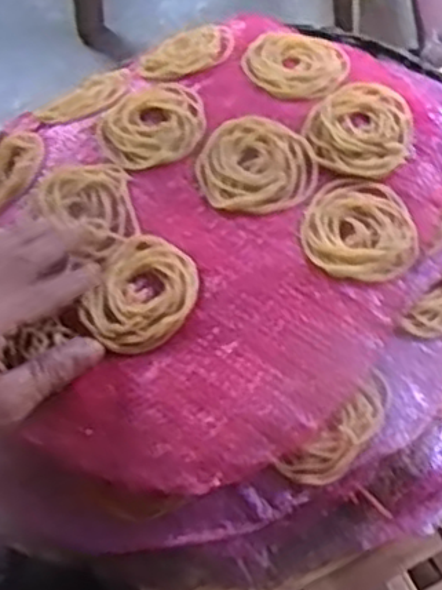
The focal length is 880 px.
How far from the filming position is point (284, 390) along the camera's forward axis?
0.487 m

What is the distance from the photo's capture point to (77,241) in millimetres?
552

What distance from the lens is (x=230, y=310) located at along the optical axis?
51.5cm

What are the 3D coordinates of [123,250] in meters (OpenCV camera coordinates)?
(-0.058, -0.028, 0.545)

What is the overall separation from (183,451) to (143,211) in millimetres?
161

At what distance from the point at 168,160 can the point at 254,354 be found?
0.150 m

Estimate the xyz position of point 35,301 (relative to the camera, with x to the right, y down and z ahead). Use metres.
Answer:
(-0.099, 0.003, 0.494)

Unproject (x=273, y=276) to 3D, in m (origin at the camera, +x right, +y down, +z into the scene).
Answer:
(0.032, -0.011, 0.524)

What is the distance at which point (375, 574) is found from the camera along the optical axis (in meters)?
0.486

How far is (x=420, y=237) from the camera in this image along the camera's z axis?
0.520 m

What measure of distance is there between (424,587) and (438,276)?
0.577 feet

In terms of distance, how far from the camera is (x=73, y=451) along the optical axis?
19.53 inches

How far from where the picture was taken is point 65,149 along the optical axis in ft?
1.963

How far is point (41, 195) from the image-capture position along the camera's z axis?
1.914ft

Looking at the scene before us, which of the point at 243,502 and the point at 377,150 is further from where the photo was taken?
the point at 377,150

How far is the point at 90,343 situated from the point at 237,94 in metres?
0.197

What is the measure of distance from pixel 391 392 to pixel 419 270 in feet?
0.257

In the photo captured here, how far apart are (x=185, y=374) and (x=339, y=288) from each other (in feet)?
0.333

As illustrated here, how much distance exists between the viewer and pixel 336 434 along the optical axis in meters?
0.470
